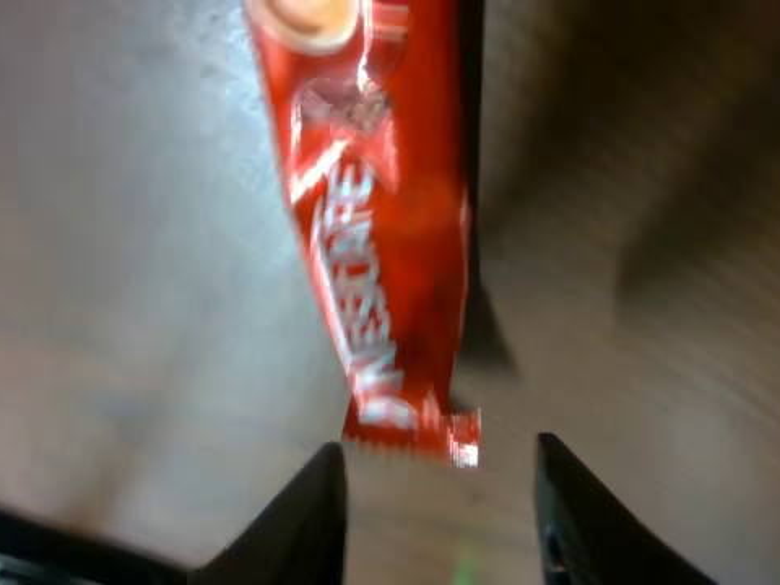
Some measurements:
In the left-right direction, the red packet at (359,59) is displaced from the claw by 0.3 inches left.
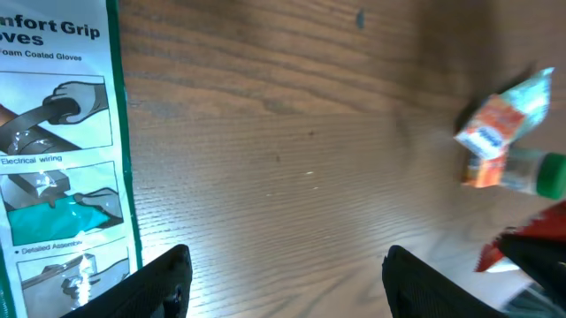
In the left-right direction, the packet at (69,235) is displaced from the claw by 4.6 inches left.
